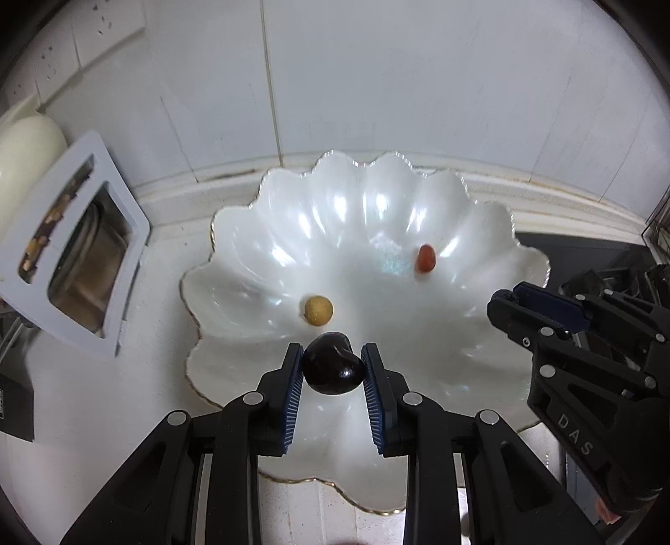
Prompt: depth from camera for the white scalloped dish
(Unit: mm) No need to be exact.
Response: 244 millimetres.

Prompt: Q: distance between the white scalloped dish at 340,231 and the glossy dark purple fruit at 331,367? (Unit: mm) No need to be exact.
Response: 167 millimetres.

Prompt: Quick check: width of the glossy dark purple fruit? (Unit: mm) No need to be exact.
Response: 23 millimetres.

